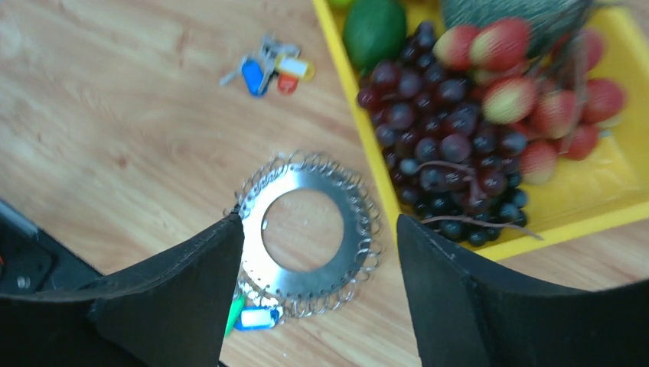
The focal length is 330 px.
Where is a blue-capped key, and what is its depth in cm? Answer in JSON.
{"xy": [260, 316], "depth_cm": 32.3}
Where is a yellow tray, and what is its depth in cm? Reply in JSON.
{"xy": [593, 199], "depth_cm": 30.2}
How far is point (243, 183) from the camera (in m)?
0.361
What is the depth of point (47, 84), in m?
0.435
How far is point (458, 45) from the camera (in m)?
0.264
